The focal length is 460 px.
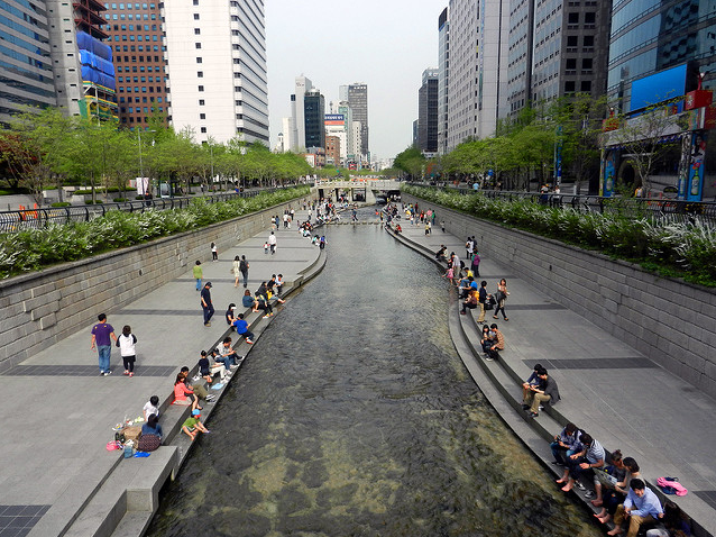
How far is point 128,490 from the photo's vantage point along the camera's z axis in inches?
333

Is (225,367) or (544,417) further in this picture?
(225,367)

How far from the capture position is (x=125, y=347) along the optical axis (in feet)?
42.2

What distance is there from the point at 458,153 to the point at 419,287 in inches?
1961

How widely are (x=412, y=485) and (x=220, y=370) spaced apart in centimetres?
718

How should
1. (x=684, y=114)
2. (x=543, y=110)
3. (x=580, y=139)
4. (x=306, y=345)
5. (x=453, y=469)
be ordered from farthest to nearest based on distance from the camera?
(x=543, y=110) → (x=580, y=139) → (x=684, y=114) → (x=306, y=345) → (x=453, y=469)

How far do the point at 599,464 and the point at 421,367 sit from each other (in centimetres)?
755

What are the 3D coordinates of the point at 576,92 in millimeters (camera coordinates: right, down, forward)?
(30007, -24137, 63120)

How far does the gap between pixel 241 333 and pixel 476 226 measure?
82.2 ft

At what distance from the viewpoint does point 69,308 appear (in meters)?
16.5

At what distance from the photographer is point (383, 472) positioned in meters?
10.2

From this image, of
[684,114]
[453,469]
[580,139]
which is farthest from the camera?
[580,139]

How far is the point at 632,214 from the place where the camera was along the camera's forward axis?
1694 cm

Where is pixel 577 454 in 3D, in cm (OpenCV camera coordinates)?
(433, 366, 906)

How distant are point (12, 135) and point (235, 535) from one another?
127 feet

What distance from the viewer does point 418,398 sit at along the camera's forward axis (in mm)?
13711

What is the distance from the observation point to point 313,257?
34688 mm

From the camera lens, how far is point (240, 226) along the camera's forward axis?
41783mm

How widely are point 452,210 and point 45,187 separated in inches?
1596

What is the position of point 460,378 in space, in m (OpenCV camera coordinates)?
(3.36, 3.57, 15.01)

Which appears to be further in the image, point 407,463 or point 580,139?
point 580,139

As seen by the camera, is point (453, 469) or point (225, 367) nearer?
point (453, 469)

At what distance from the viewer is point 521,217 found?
2734 centimetres
